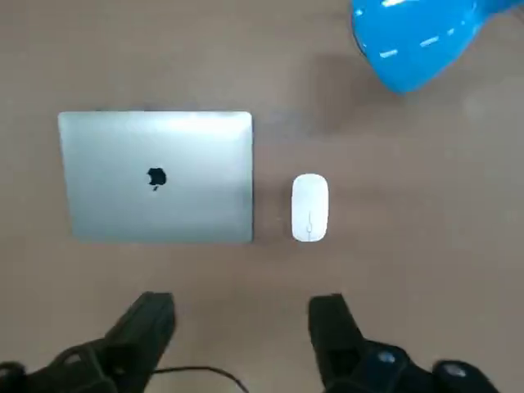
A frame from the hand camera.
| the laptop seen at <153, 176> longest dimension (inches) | 12 |
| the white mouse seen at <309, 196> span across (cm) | 6 |
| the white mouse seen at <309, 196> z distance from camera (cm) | 51 |
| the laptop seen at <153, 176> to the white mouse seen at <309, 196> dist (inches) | 10 |
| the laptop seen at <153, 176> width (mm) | 212 |
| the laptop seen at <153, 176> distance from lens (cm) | 51 |
